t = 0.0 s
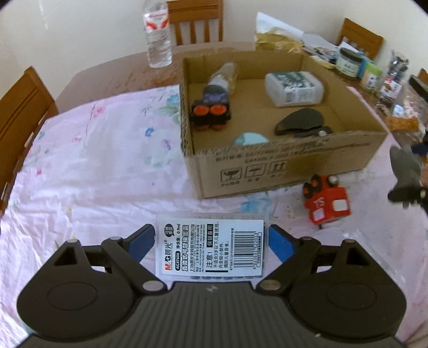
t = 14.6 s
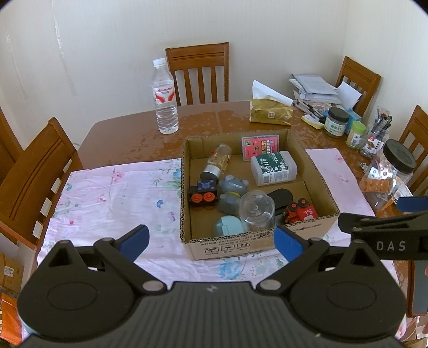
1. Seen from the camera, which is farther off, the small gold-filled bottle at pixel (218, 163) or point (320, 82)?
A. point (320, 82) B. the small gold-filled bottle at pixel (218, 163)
A
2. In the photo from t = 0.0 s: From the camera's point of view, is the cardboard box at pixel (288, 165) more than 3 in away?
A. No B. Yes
B
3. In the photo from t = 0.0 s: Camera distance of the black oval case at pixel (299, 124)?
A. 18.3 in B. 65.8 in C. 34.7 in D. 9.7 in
D
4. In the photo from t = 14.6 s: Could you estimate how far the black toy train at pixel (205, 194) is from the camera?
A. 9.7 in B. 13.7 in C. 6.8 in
B
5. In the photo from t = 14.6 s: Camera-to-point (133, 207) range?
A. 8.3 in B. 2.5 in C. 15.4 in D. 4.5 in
C
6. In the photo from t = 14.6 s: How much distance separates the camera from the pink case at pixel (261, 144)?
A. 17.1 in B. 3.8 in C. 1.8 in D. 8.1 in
A
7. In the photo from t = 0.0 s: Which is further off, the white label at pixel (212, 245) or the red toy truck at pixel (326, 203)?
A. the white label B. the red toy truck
B
